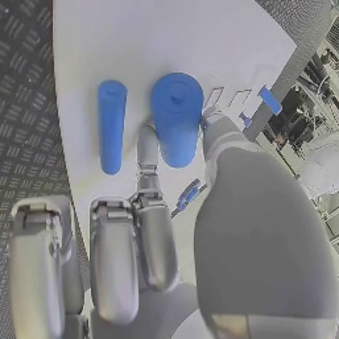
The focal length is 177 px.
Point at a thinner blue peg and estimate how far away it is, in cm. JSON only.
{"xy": [111, 126], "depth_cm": 8.3}
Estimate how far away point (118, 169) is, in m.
0.11
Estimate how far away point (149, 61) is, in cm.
9.1
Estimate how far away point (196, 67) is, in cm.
12.2
